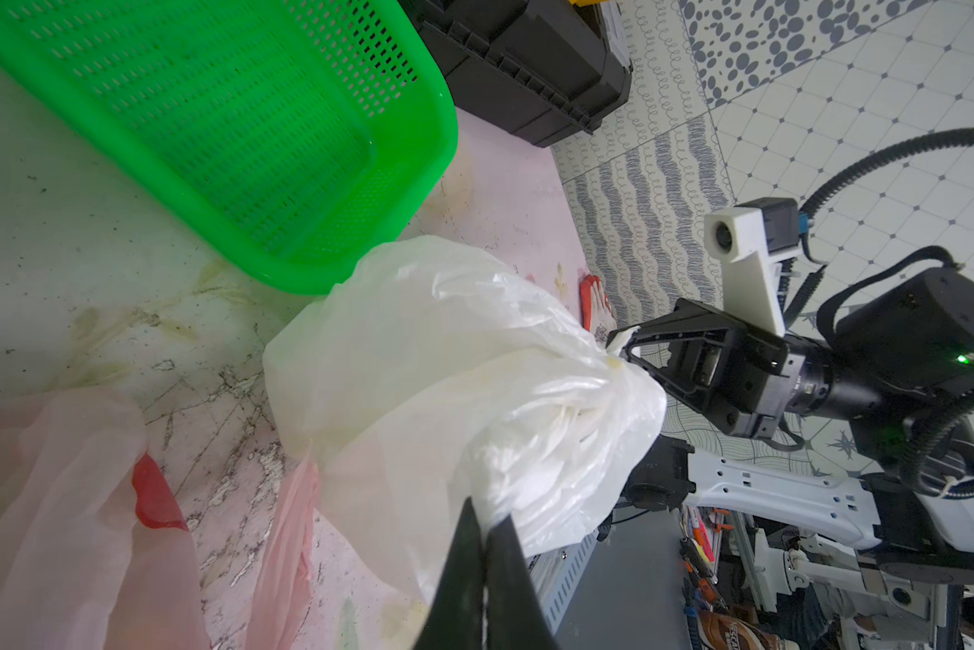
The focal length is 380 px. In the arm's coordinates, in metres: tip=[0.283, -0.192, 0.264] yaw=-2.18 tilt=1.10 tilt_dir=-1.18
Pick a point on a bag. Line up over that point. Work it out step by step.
Bag: at (75, 567)
Where the gripper would land: (216, 485)
Error right in the image ≈ -0.066 m
Error up in the image ≈ -0.016 m
Image right, in the arm's axes = (cos(yaw), sin(yaw)) = (cos(-2.18), sin(-2.18)) = (-0.572, -0.820)
Image up, in the arm's axes = (-sin(yaw), cos(yaw)) = (0.820, -0.572)
Move = error right × image right + error up × image up = -0.066 × (-0.572, -0.820) + (-0.016) × (0.820, -0.572) = (0.025, 0.063) m
New position = tip + move = (0.283, -0.192) + (0.025, 0.063) = (0.308, -0.129) m
Length of the move = √(0.025² + 0.063²) = 0.068 m
Already lined up (within 0.02 m)? 0.068 ≥ 0.02, so no
